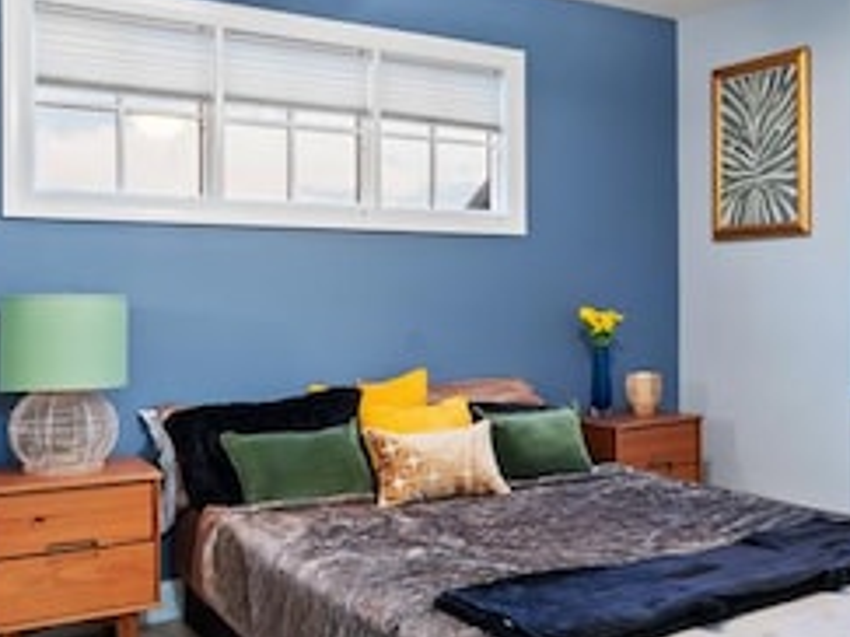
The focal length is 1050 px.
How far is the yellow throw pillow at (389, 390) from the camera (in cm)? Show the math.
Endpoints: (359, 395), (429, 385)
True size: about 27.3 cm
Apparent size = sqrt((429 - 359)^2 + (395 - 385)^2) = 71 px
Depth = focal length * true size / apparent size = 1050 * 27.3 / 71 = 403.7 cm
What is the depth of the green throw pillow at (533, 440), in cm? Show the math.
Endpoints: (492, 444), (588, 444)
True size: about 36.1 cm
Apparent size = 588 - 492 = 96 px
Depth = focal length * true size / apparent size = 1050 * 36.1 / 96 = 394.8 cm
